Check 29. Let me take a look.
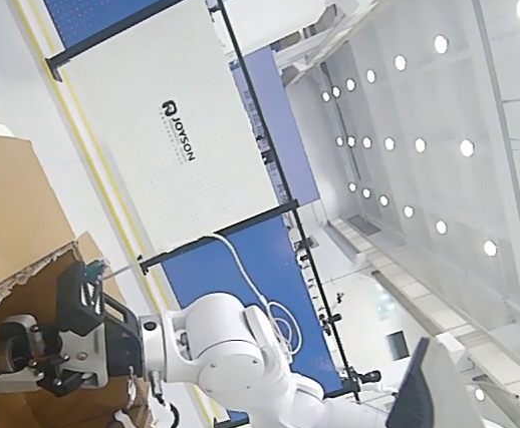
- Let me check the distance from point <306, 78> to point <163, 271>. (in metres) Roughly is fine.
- about 5.5 meters
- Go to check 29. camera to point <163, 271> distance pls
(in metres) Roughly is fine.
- about 3.4 meters
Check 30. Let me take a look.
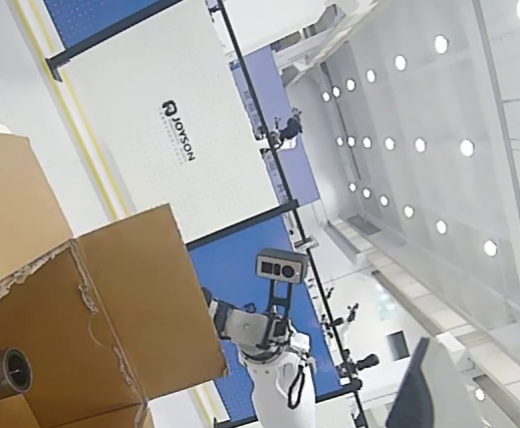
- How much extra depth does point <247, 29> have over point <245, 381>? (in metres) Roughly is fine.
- about 2.8 meters
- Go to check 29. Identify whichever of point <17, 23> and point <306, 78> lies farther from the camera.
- point <306, 78>
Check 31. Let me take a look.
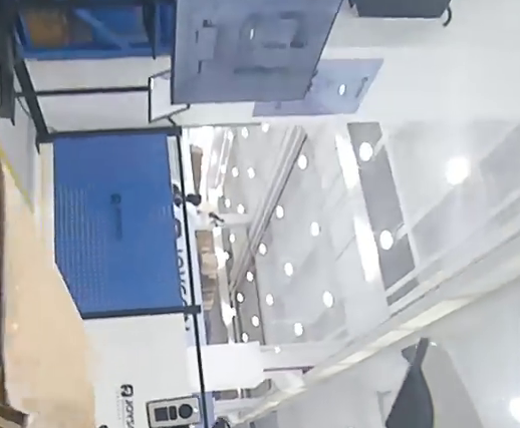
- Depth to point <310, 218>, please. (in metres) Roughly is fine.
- about 6.6 meters
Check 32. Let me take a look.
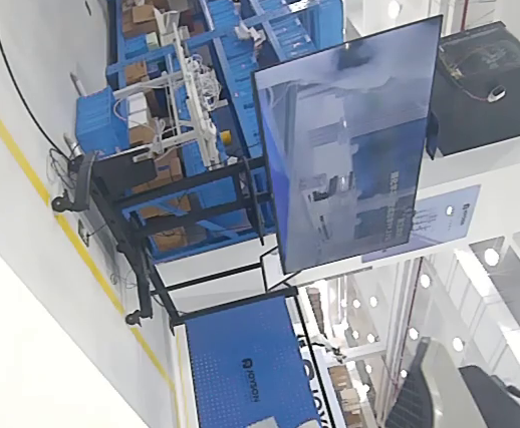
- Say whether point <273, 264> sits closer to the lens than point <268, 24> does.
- yes
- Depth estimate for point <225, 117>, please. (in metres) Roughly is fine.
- about 3.5 meters
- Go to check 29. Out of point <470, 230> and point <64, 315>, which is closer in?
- point <64, 315>
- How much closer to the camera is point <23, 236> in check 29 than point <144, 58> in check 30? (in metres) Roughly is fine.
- 2.8 meters
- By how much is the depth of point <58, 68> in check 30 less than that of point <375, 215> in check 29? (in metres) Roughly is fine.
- 5.1 meters
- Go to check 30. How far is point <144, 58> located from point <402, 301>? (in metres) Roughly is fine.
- about 5.7 meters
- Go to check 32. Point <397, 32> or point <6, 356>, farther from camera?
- point <397, 32>
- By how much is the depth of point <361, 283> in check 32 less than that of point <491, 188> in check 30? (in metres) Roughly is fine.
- 0.9 meters
